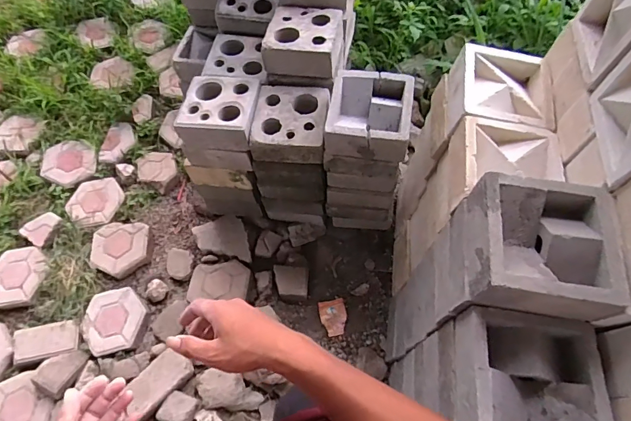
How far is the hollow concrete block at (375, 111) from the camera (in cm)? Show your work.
Edges: (369, 71), (369, 159)
Physical span ≈ 22.3 cm
Apparent span = 159 − 71 = 88 px
Focal length ≈ 410 px
Distance from the camera = focal length × physical span / apparent span = 410 × 22.3 / 88 = 103.9 cm
